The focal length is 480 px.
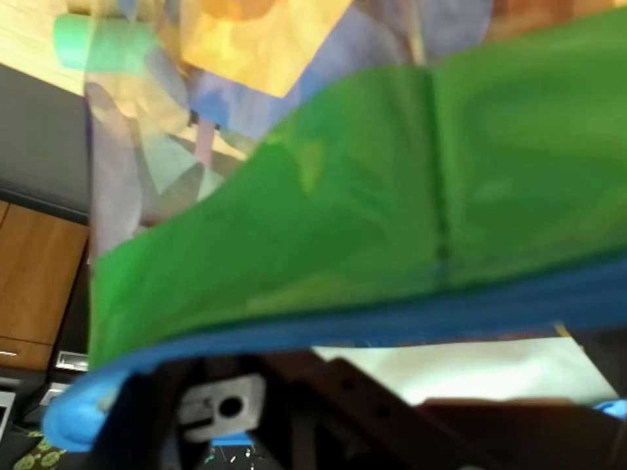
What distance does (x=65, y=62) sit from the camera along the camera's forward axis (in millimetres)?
347

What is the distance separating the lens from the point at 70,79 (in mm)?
405

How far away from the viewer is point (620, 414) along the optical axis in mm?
219

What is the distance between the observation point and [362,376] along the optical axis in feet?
0.30

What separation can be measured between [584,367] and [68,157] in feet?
6.76

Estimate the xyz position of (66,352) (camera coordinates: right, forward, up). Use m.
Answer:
(-0.971, 1.978, -0.464)

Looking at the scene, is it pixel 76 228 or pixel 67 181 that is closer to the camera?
pixel 67 181

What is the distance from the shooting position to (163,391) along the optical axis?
0.10m

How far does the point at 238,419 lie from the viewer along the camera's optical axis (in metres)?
0.12

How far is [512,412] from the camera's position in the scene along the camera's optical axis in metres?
0.09

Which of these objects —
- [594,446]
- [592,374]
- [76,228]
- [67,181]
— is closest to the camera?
[594,446]

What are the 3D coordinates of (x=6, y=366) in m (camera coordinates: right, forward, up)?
(-1.187, 1.969, -0.513)

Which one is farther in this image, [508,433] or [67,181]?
[67,181]

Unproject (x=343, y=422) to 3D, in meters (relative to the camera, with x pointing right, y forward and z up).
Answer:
(0.005, 0.081, -0.032)

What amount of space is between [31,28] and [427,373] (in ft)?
1.20

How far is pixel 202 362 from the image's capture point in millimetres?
108

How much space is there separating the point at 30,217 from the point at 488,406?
250.4 centimetres

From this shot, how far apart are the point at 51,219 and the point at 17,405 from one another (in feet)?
2.67

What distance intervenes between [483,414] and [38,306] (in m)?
2.34

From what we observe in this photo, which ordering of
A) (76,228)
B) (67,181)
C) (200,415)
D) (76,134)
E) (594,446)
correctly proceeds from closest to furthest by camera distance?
1. (594,446)
2. (200,415)
3. (76,134)
4. (67,181)
5. (76,228)

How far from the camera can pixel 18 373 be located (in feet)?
6.47

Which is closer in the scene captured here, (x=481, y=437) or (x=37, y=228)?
(x=481, y=437)

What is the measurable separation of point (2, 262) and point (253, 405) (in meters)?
2.37
